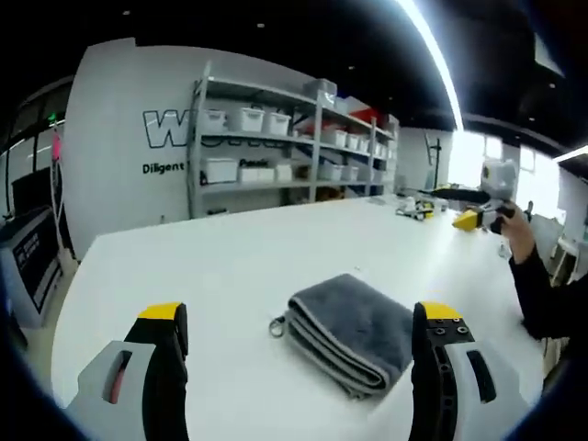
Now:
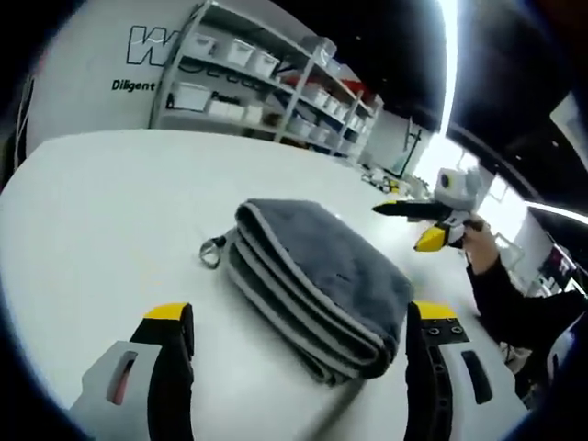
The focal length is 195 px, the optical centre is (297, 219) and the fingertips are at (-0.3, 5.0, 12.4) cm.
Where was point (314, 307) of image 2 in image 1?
[342, 355]
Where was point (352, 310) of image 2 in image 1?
[366, 353]
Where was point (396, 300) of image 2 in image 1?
[404, 339]
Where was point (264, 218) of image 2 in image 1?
[305, 306]
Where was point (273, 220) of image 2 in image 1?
[312, 305]
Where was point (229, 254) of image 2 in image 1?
[288, 328]
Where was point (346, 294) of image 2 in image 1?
[363, 342]
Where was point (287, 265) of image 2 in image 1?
[322, 332]
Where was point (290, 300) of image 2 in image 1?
[330, 353]
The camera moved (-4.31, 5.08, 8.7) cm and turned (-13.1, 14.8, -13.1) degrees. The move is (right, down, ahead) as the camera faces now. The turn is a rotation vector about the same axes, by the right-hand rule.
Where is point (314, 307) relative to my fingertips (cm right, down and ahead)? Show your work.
Same point in image 1: (342, 355)
Lens distortion: noticeable, but triangulation still works here
With the camera's turn undone = (342, 355) rotated by (13.1, -14.8, 13.1) degrees = (266, 297)
Parallax in x = 266 - 314 = -48 px
Pixels from centre = 266 - 297 = -31 px
Depth = (focal length * move right - pixels from centre * move ahead) / parallax = (195 * (-4.31) - (-31) * 8.7) / (-48) = (-840.45 - (-269.7)) / (-48) = -570.75 / (-48) = 11.9 cm
Right of the camera: about 1.2 cm
Down from the camera: about 5.8 cm
From the fingertips = (right, down, depth) - fingertips = (1.2, 5.8, 11.9) - (-0.3, 5.0, 12.4) = (1.5, 0.8, -0.5) cm
Is that point where the fingertips would close? yes
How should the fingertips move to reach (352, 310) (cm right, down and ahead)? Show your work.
Same point in image 1: (366, 353)
Lens distortion: too large to triangulate
Depth by eye: about 13.2 cm
Right of the camera: about 4.2 cm
Down from the camera: about 6.9 cm
From the fingertips = (right, down, depth) - fingertips = (4.2, 6.9, 13.2) - (-0.3, 5.0, 12.4) = (4.5, 1.9, 0.8) cm
Is that point where the fingertips would close? no
